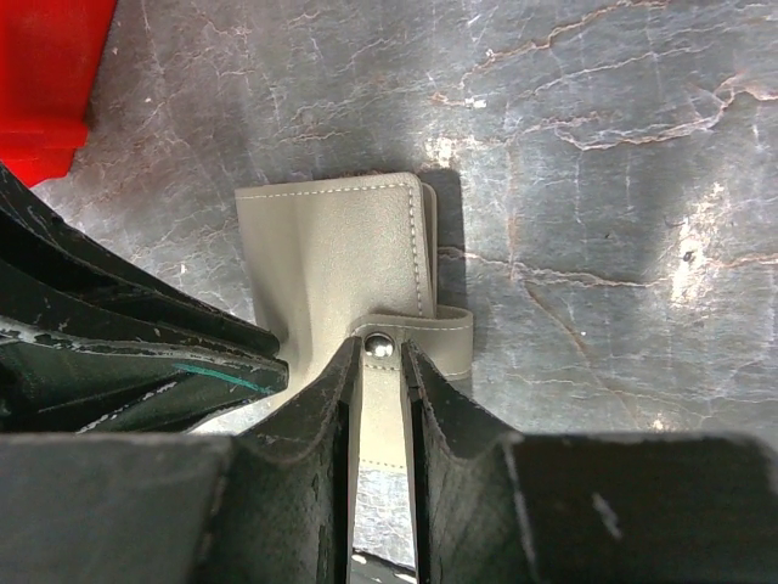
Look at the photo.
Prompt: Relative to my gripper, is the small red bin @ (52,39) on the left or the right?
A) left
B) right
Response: A)

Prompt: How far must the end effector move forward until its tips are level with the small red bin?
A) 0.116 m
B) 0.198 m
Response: A)

